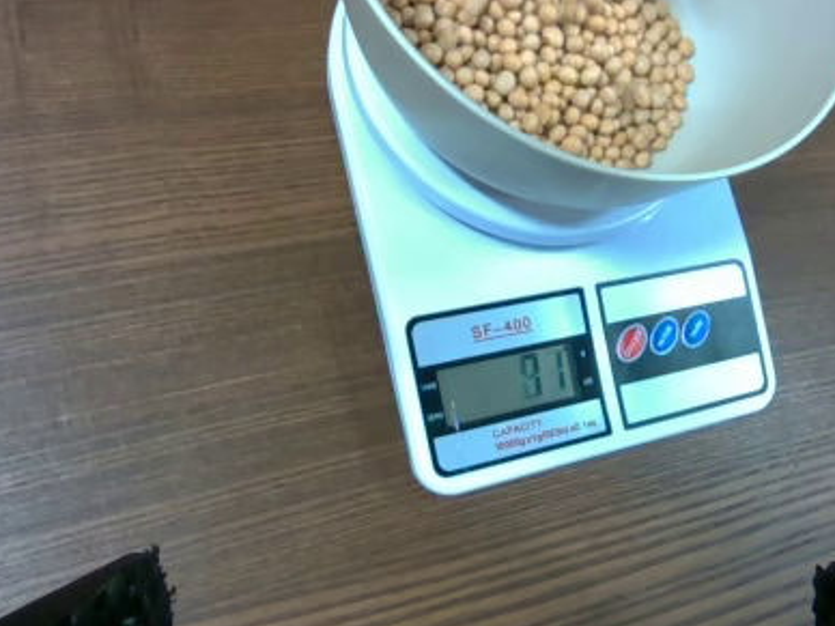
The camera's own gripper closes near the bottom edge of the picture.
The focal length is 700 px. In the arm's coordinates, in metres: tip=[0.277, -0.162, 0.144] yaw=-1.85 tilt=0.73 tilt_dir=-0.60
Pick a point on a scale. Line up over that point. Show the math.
Scale: at (573, 323)
Spot straight below the gripper: (384, 546)
Error right in the image ≈ 0.064 m
Error up in the image ≈ 0.080 m
Image right, in the arm's axes = (cos(yaw), sin(yaw)) = (cos(-1.85), sin(-1.85)) = (-0.276, -0.961)
Image up, in the arm's axes = (-sin(yaw), cos(yaw)) = (0.961, -0.276)
Move = error right · image right + error up · image up = 0.064 · (-0.276, -0.961) + 0.080 · (0.961, -0.276) = (0.059, -0.084) m
Goal = tip + move = (0.277, -0.162) + (0.059, -0.084) = (0.336, -0.246) m
Length of the move = √(0.059² + (-0.084)²) = 0.103 m
Lined up already (within 0.02 m)? 0.103 ≥ 0.02, so no
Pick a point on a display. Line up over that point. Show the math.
Display: at (496, 388)
Spot straight below the gripper: (384, 546)
Error right in the image ≈ 0.034 m
Error up in the image ≈ 0.055 m
Image right, in the arm's axes = (cos(yaw), sin(yaw)) = (cos(-1.85), sin(-1.85)) = (-0.276, -0.961)
Image up, in the arm's axes = (-sin(yaw), cos(yaw)) = (0.961, -0.276)
Move = error right · image right + error up · image up = 0.034 · (-0.276, -0.961) + 0.055 · (0.961, -0.276) = (0.043, -0.048) m
Goal = tip + move = (0.277, -0.162) + (0.043, -0.048) = (0.320, -0.210) m
Length of the move = √(0.043² + (-0.048)²) = 0.064 m
Lined up already (within 0.02 m)? 0.064 ≥ 0.02, so no
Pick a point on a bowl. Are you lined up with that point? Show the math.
Bowl: at (769, 13)
Spot straight below the gripper: (384, 546)
Error right in the image ≈ 0.118 m
Error up in the image ≈ 0.184 m
Image right, in the arm's axes = (cos(yaw), sin(yaw)) = (cos(-1.85), sin(-1.85)) = (-0.276, -0.961)
Image up, in the arm's axes = (-sin(yaw), cos(yaw)) = (0.961, -0.276)
Move = error right · image right + error up · image up = 0.118 · (-0.276, -0.961) + 0.184 · (0.961, -0.276) = (0.144, -0.164) m
Goal = tip + move = (0.277, -0.162) + (0.144, -0.164) = (0.421, -0.326) m
Length of the move = √(0.144² + (-0.164)²) = 0.218 m
Lined up (within 0.02 m)? 0.218 ≥ 0.02, so no
